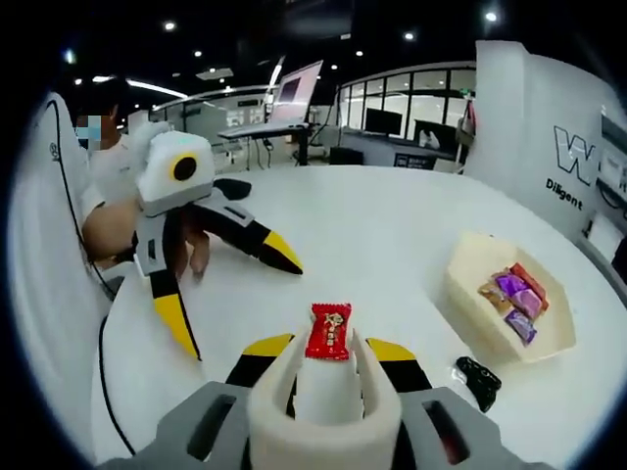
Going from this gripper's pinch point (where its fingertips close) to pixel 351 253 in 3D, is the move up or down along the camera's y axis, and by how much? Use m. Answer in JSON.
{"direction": "up", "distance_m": 0.044}

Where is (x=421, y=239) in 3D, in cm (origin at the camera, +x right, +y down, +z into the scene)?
(14.2, -0.6, 28.1)

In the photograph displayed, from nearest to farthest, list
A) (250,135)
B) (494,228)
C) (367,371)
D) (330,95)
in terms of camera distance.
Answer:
1. (367,371)
2. (494,228)
3. (250,135)
4. (330,95)

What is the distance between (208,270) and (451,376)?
25.1 centimetres

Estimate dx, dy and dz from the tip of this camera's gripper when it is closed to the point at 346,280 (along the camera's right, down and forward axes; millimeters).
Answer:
(10, -18, 76)

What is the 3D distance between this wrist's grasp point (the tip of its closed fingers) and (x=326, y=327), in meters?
0.024

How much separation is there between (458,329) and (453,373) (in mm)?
48

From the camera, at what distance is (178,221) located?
168 mm

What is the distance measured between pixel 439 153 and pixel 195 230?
99.25 inches

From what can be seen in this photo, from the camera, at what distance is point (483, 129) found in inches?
62.85

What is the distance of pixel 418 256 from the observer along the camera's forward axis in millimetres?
245

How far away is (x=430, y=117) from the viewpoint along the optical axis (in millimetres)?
3089

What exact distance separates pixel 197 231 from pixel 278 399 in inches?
7.92

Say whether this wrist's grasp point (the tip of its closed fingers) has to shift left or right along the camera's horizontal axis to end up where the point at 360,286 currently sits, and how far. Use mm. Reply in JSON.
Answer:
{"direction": "right", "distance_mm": 23}

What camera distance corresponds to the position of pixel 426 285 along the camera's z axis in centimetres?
20.0

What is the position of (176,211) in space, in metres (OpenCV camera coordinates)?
(-0.141, -0.031, 0.159)

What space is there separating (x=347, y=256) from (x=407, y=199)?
26.5 centimetres

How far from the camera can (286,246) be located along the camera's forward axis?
202mm

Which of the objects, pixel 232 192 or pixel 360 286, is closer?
pixel 360 286

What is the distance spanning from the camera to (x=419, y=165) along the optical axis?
2.045 meters

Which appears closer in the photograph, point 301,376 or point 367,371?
point 367,371

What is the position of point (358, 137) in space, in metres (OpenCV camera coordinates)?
(0.457, -1.465, 2.567)

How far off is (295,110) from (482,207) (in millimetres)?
684

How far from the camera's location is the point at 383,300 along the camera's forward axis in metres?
0.183

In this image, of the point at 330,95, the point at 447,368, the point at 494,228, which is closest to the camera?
the point at 447,368

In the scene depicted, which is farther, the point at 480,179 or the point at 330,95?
the point at 330,95

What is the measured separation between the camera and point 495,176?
5.348ft
